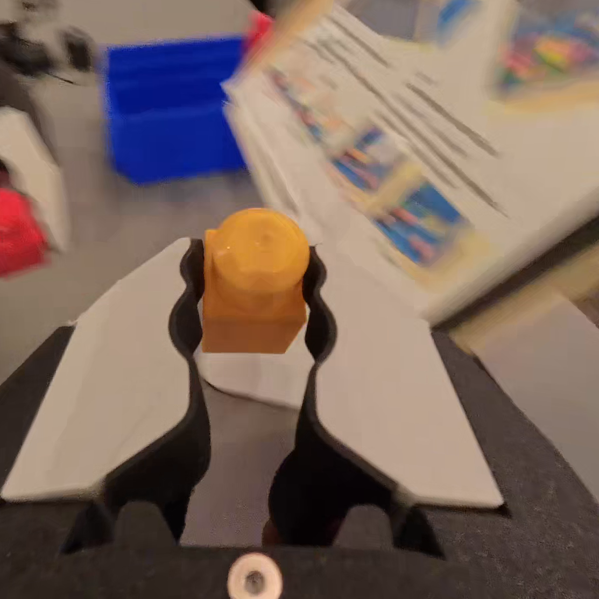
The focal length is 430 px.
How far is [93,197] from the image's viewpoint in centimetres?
52.8

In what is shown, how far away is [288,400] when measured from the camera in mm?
383

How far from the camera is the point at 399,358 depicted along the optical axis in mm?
88

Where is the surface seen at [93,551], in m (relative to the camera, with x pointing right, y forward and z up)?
(-0.025, 0.050, -0.030)

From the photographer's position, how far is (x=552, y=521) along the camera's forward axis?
0.213 ft

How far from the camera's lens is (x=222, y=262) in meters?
0.112

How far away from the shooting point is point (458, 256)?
0.701 feet

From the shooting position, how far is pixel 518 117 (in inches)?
8.59

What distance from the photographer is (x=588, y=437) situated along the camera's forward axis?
400 millimetres

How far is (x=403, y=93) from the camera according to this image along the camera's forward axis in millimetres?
269

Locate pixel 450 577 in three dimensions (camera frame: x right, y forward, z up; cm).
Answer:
(1.7, 5.4, -3.2)
